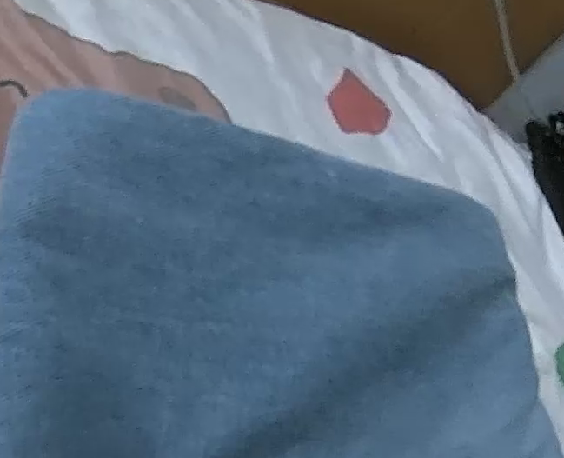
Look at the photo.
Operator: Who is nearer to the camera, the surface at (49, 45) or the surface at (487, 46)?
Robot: The surface at (49, 45)
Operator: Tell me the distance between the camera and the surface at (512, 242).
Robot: 46.5 cm
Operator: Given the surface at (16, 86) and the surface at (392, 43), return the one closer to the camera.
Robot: The surface at (16, 86)
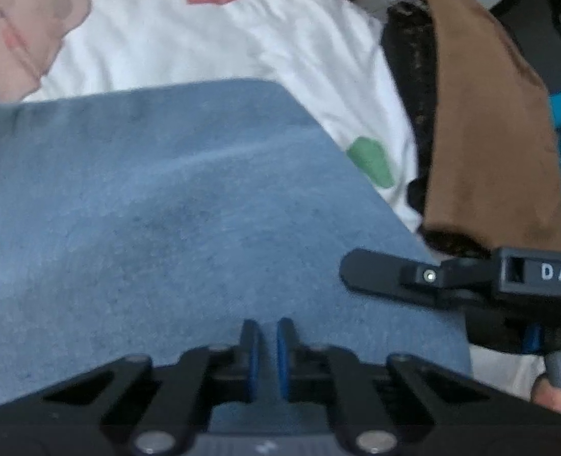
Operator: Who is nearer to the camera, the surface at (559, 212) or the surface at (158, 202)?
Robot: The surface at (158, 202)
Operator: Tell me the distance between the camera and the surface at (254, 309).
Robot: 16.4 cm
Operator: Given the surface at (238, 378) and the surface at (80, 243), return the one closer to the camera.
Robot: The surface at (238, 378)
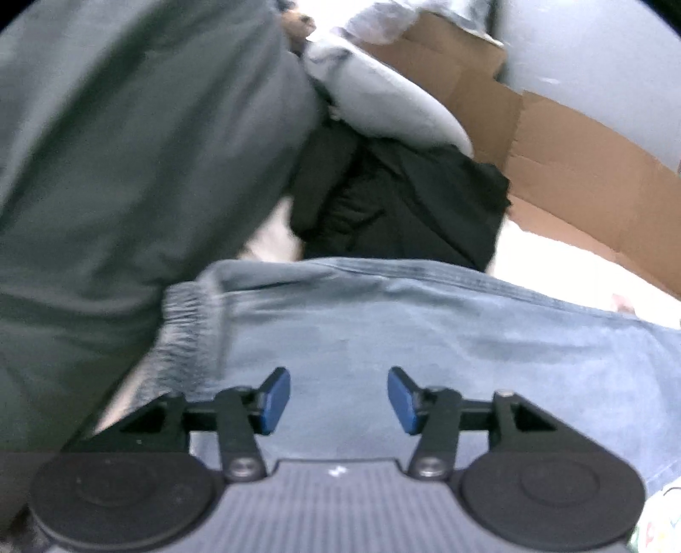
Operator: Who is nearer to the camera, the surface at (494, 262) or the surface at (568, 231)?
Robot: The surface at (494, 262)
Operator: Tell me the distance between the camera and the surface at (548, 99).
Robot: 38.9 cm
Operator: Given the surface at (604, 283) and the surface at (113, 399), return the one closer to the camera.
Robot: The surface at (113, 399)
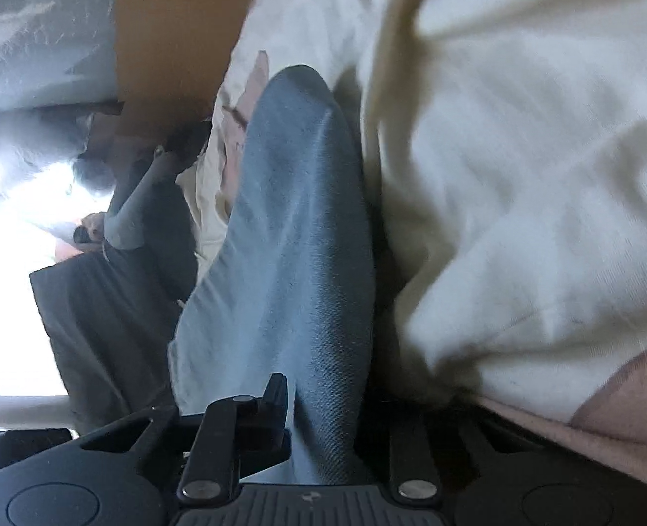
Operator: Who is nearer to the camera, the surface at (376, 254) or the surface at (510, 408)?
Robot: The surface at (510, 408)
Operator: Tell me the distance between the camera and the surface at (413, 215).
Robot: 11.2 cm
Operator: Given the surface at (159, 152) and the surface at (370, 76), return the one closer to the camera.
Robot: The surface at (370, 76)
